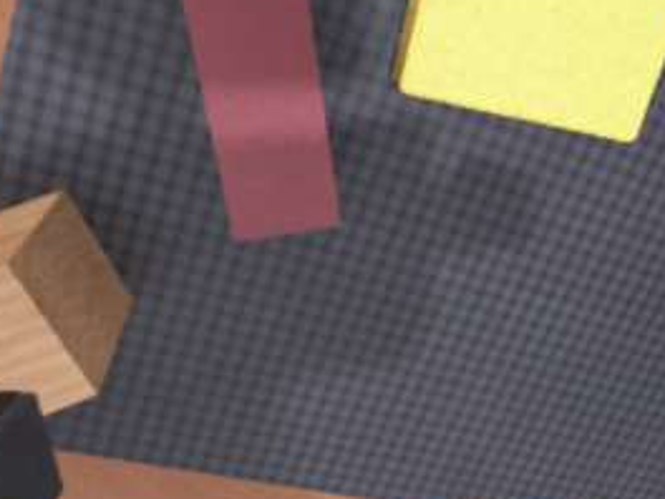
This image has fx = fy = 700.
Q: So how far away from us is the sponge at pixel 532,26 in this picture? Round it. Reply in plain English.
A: It's about 24 cm away.
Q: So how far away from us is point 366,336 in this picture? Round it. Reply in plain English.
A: It's about 32 cm away.
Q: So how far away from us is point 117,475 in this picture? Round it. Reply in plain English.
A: It's about 35 cm away.
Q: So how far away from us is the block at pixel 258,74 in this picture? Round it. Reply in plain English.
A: It's about 23 cm away.
